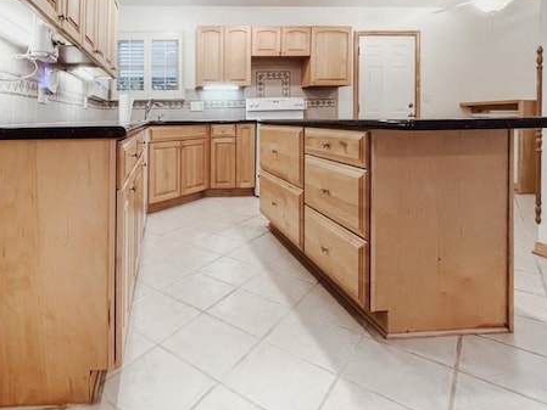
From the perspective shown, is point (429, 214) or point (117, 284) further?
point (429, 214)

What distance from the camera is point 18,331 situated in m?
1.24

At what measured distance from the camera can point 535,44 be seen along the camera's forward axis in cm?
537

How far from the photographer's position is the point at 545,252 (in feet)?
8.81

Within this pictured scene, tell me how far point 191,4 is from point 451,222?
494cm

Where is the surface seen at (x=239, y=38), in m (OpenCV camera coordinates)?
(-0.42, -2.05, 5.38)

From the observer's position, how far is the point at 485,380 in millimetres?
1354

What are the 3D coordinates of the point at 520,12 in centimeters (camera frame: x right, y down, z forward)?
(314, -244, 550)

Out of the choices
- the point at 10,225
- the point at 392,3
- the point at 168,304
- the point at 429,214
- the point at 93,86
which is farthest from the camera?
the point at 392,3

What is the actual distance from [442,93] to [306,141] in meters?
4.46

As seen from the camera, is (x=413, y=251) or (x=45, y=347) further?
(x=413, y=251)

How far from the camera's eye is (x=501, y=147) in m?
1.62

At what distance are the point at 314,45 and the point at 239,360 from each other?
4.73 metres

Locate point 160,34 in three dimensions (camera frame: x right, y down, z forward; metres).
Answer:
(-1.41, -2.13, 5.49)

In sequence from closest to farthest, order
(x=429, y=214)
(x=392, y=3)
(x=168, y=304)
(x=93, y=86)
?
(x=429, y=214)
(x=168, y=304)
(x=93, y=86)
(x=392, y=3)

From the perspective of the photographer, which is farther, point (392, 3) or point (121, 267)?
point (392, 3)

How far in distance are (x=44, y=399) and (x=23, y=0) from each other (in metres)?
1.23

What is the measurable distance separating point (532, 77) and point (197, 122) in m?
4.19

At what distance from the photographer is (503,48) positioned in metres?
5.70

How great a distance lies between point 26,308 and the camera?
124 cm

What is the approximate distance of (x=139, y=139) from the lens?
2.44 m

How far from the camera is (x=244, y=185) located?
5.11 metres

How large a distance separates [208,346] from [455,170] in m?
1.13
